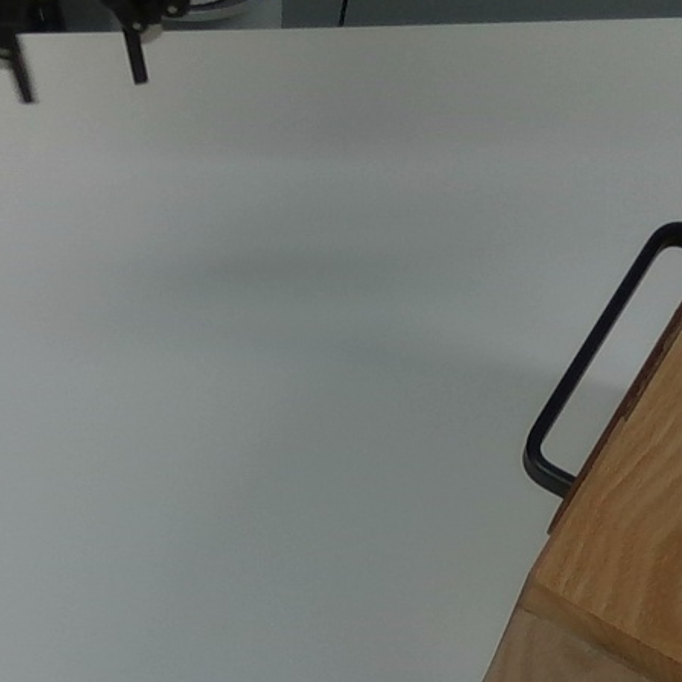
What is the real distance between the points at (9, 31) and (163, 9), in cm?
7.2
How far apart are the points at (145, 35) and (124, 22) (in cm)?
2.1
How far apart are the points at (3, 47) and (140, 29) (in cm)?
6.5
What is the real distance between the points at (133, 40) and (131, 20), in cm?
1.4
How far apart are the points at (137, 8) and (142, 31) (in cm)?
1.5
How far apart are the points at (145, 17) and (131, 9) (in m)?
0.01
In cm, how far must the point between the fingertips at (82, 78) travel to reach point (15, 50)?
4.6
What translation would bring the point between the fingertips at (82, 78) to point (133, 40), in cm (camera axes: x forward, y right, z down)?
-3.4, 3.0, -0.7
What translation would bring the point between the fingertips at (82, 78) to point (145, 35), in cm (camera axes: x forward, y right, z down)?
-2.9, 3.5, -1.1
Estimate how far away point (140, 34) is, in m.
0.66
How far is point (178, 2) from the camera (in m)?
0.64
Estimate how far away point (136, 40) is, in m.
0.66
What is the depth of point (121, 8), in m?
0.63
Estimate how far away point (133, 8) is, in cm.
63.2
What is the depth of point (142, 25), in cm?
64.4
